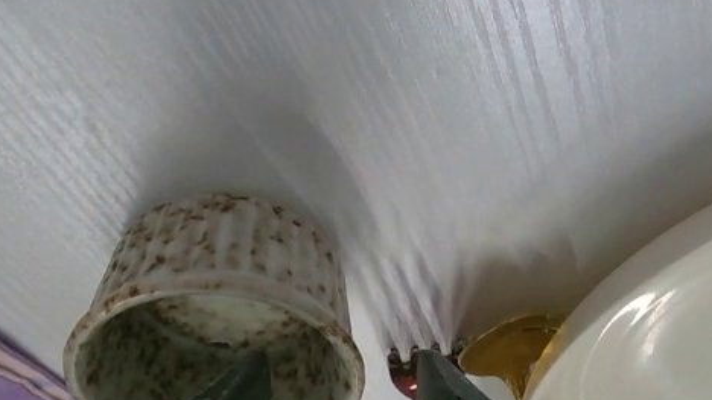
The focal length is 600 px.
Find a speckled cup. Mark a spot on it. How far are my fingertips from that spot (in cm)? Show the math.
Where the fingertips would meet: pixel (340, 360), depth ≈ 14.9 cm
Speckled cup: pixel (219, 277), depth ≈ 12.6 cm
Ahead = object depth − fingertip depth = 12.6 − 14.9 = -2.3 cm
Right of the fingertips ≈ -2.5 cm
Down from the fingertips ≈ -2.0 cm
Straight-line distance = √(ahead² + right² + down²) = √((-2.3)² + (-2.5)² + (-2.0)²) = 3.9 cm
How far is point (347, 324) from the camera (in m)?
0.147
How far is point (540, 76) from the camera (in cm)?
13.7
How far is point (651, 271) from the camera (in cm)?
14.8
